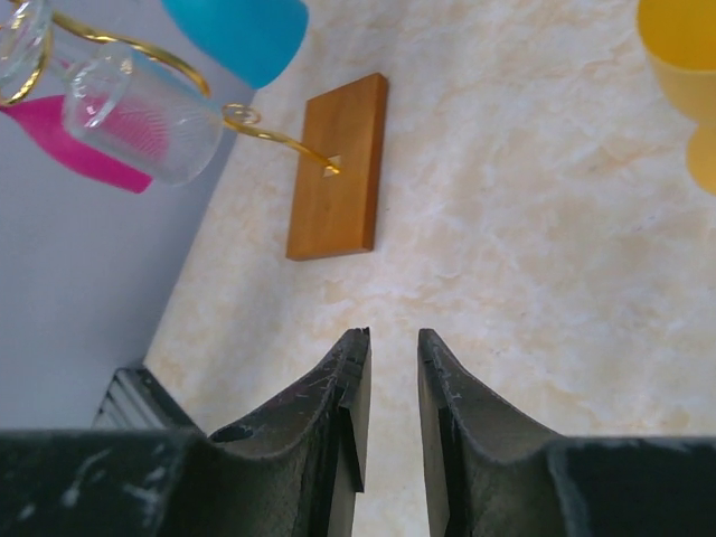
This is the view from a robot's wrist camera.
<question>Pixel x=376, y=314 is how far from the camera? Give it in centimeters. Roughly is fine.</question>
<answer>50 centimeters</answer>
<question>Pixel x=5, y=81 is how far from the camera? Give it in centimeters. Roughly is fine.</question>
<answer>28 centimeters</answer>
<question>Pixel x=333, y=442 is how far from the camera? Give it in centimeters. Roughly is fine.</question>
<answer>7 centimeters</answer>
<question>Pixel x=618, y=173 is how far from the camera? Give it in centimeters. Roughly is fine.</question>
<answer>37 centimeters</answer>
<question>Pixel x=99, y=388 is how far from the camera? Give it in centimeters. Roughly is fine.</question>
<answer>81 centimeters</answer>
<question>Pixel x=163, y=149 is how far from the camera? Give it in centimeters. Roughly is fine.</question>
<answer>33 centimeters</answer>
